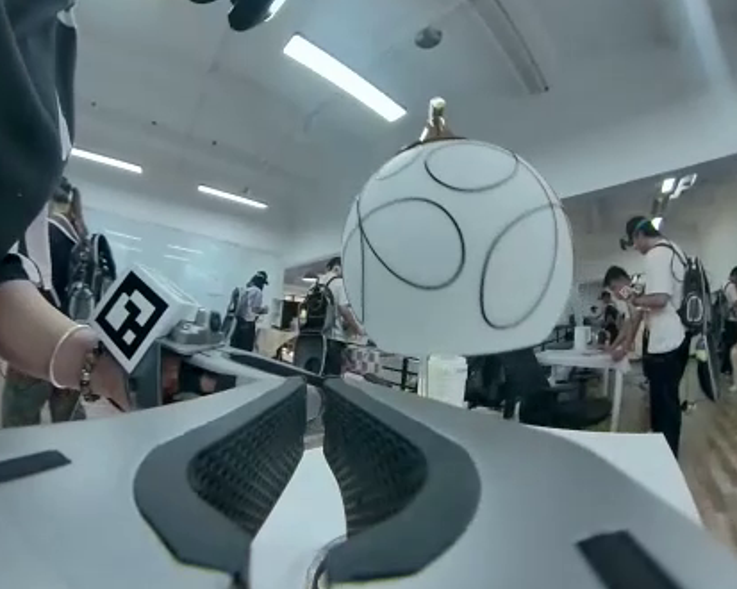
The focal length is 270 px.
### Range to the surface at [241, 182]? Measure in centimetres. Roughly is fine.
464 centimetres.

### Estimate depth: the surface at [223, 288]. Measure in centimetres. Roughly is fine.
489 centimetres.

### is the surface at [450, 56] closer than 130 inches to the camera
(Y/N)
Y.

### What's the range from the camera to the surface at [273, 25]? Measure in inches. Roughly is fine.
67 inches.

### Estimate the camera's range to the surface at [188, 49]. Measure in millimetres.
1757 millimetres.

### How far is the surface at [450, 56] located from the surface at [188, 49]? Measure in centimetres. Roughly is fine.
288 centimetres.

